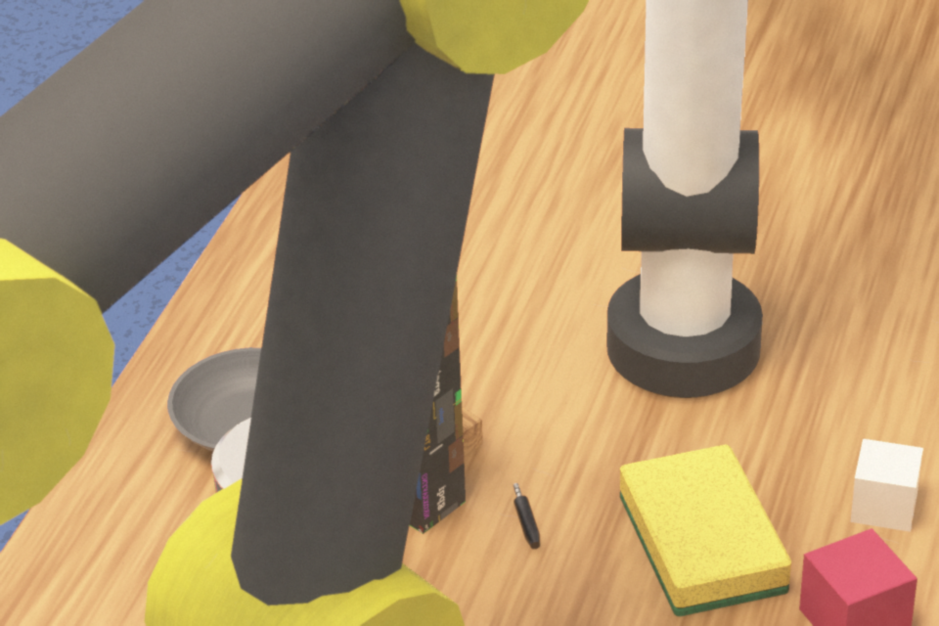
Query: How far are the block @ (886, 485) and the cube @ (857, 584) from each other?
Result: About 0.3 feet.
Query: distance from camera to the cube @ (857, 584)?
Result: It's about 4.0 feet away.
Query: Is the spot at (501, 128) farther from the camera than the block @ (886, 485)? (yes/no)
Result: yes
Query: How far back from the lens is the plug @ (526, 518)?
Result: It's roughly 4.3 feet from the lens.
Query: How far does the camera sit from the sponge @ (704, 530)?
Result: Approximately 4.2 feet.
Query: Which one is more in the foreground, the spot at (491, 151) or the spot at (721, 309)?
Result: The spot at (721, 309) is the nearer one.
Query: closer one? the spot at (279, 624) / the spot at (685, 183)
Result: The spot at (279, 624) is the nearer one.
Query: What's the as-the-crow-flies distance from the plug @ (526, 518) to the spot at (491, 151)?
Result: I'd say 1.2 feet.
